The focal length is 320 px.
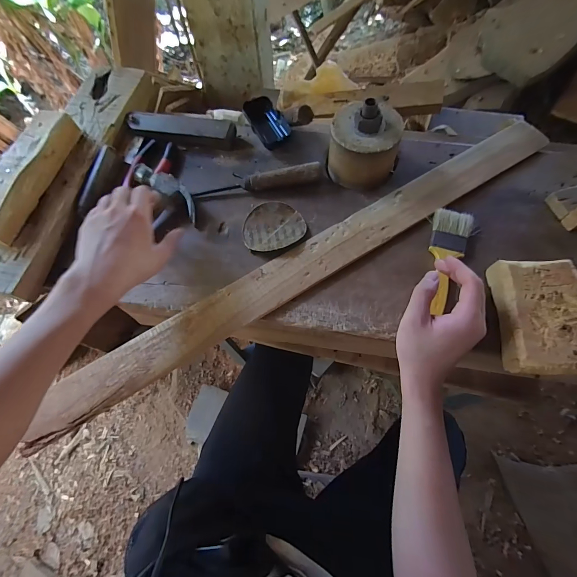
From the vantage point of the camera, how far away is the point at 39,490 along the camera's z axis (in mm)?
1078

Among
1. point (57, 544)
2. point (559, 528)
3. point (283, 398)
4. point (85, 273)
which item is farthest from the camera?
point (57, 544)

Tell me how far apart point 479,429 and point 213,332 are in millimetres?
981

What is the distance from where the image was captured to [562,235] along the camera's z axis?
0.436m

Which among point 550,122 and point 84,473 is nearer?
point 84,473

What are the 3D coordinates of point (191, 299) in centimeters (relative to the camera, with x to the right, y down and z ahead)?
(-13.4, 1.5, 43.7)

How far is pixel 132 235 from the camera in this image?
35.9cm

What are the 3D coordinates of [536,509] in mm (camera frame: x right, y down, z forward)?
(705, 626, 900)

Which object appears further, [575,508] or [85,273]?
[575,508]

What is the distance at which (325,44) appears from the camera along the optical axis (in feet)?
6.674

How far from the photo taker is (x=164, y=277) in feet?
1.472

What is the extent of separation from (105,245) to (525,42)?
1.771 metres

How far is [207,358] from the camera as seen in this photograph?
115.3 cm

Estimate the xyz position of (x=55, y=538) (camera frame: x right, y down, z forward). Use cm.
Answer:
(-72.6, 78.1, 98.9)

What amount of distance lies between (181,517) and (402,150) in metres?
0.620

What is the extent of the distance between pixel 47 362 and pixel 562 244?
24.85 inches

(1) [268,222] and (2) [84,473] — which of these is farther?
(2) [84,473]

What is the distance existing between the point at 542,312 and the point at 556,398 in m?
0.924

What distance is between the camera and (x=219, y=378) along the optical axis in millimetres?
1136

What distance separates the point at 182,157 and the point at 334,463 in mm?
960

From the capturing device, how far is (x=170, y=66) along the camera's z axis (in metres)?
0.810

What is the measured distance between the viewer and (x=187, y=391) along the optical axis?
1113mm

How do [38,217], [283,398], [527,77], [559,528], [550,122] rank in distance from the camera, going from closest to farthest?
1. [38,217]
2. [283,398]
3. [559,528]
4. [527,77]
5. [550,122]
